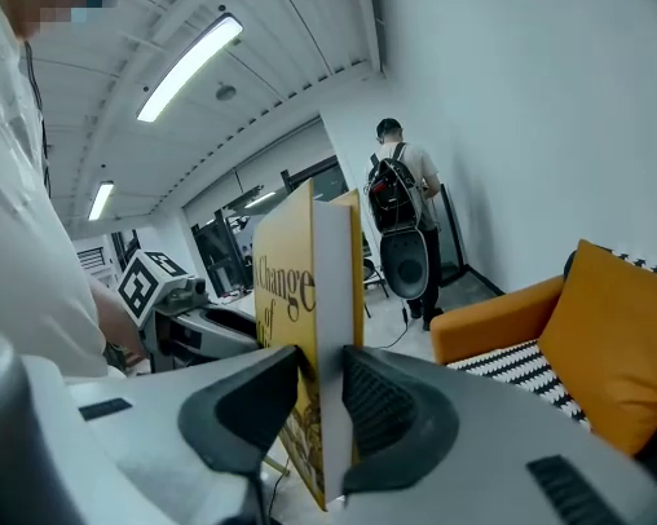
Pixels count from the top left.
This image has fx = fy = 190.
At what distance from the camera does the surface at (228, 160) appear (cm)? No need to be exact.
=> ~238 cm
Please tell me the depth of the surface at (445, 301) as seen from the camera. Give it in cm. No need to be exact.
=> ~150 cm
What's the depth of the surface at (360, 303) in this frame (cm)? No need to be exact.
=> ~11 cm
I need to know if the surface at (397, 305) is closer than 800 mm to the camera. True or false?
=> false
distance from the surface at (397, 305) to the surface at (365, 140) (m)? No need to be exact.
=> ~1.77 m
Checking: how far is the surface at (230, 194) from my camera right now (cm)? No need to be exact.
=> ~271 cm
